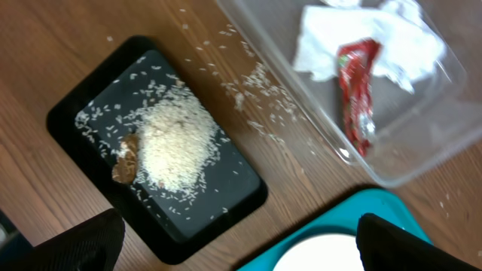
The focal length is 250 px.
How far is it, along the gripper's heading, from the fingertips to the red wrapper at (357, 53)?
The axial distance from the jaws to the red wrapper at (357, 53) is 23.4 centimetres.
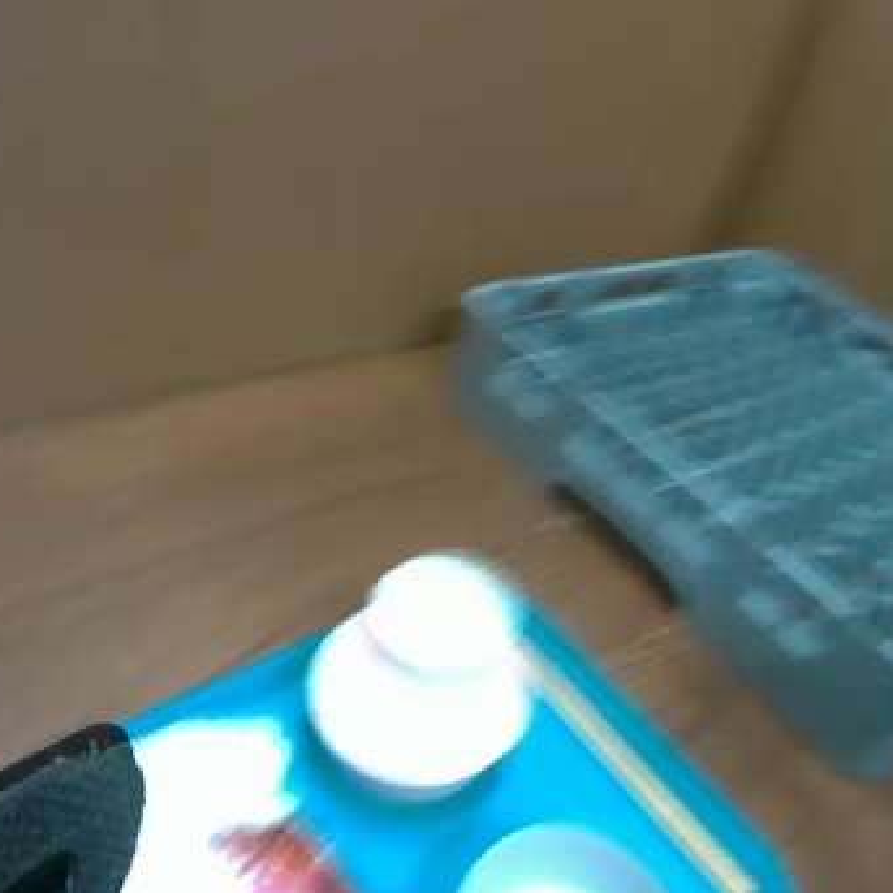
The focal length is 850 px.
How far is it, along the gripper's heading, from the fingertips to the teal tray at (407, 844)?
The axial distance from the jaws to the teal tray at (407, 844) is 24.8 centimetres.
